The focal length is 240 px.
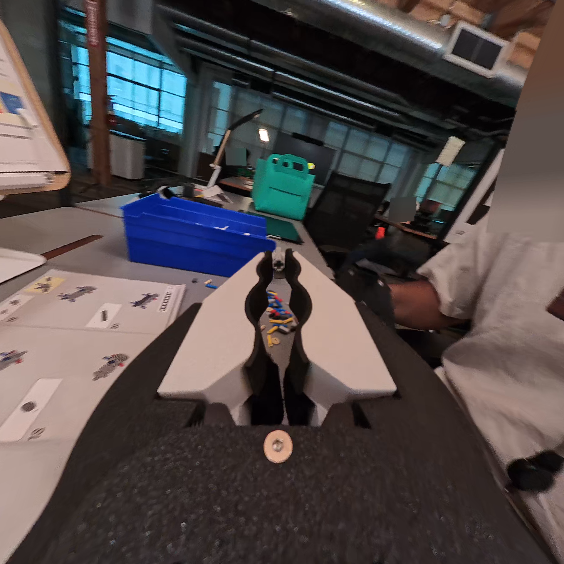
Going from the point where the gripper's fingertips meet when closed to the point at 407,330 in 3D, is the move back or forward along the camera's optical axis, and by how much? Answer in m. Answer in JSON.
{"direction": "forward", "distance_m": 0.387}

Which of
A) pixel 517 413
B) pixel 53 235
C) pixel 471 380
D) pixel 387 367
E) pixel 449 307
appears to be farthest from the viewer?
pixel 53 235

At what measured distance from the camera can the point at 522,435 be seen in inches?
9.91

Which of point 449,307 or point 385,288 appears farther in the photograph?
point 449,307

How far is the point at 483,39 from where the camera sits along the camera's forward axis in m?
2.679

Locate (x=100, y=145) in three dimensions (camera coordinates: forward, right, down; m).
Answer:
(3.528, -2.700, -2.034)

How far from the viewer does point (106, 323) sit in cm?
29.5

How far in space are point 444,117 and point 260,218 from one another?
5.836m

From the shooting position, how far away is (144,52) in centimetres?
496.0

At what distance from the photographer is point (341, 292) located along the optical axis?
10.2cm

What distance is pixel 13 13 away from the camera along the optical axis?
3.232 metres

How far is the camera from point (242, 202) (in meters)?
1.484

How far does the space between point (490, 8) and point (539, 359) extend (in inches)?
190.59

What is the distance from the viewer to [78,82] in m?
4.371

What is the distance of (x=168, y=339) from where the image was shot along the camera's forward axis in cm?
8.0

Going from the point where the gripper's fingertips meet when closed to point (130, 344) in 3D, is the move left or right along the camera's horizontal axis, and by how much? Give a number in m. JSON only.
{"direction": "left", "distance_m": 0.177}

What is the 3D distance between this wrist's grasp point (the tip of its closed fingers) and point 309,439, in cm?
11.3

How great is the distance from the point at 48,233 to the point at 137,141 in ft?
17.504

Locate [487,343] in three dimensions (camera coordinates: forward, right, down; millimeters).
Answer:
(335, 290, 87)

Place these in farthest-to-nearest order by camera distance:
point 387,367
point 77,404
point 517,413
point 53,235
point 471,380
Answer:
point 53,235 → point 471,380 → point 517,413 → point 77,404 → point 387,367

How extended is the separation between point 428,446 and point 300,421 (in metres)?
0.220

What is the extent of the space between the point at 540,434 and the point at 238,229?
635 mm

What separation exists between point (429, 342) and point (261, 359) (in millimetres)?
562

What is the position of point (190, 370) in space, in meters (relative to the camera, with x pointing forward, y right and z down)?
(0.070, -0.027, 0.026)

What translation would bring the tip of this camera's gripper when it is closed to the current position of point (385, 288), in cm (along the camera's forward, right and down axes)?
(14.2, 12.9, 2.3)

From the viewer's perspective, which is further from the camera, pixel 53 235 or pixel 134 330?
pixel 53 235

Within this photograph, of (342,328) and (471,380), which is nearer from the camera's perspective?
(342,328)
